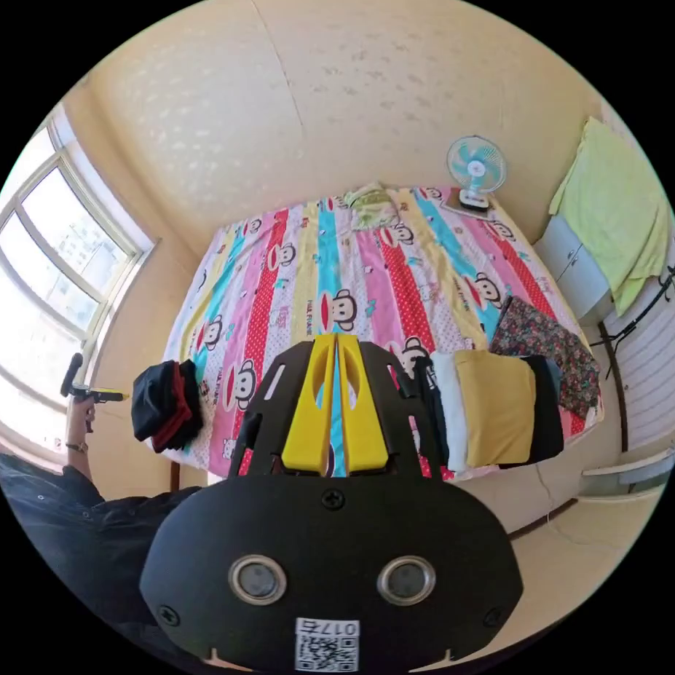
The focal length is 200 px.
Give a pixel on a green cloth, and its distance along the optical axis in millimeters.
[370, 200], 1070 mm
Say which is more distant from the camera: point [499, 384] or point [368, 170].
Point [368, 170].
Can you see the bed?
Yes.
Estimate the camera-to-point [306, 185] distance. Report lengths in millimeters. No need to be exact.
Roughly 1194 mm.
